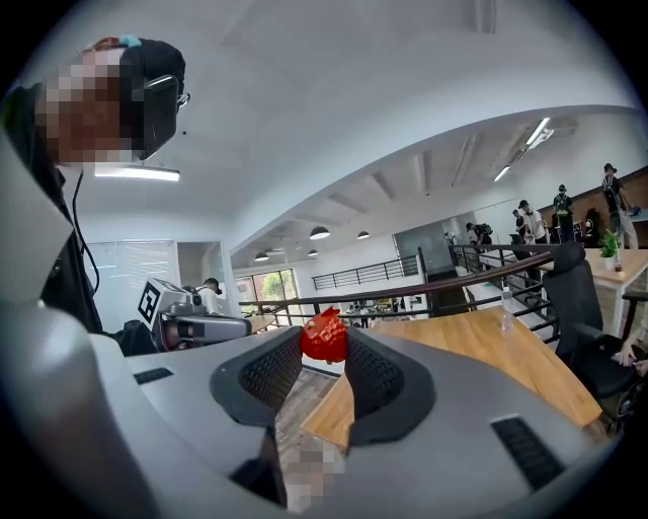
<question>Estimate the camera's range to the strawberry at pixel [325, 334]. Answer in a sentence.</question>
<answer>I'd estimate 4.0 inches.</answer>
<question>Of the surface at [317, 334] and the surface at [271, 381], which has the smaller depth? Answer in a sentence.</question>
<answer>The surface at [271, 381] is closest.</answer>
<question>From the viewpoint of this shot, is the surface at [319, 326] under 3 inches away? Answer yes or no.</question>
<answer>no</answer>
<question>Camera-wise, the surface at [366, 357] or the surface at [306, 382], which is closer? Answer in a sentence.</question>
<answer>The surface at [366, 357] is closest.</answer>
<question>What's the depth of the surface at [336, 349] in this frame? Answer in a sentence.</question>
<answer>I'd say 3.8 inches.</answer>
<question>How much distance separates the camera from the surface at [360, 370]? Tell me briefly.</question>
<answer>3.4 inches.</answer>
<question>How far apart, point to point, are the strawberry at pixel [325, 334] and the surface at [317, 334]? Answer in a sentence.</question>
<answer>I'd say 0.2 inches.</answer>
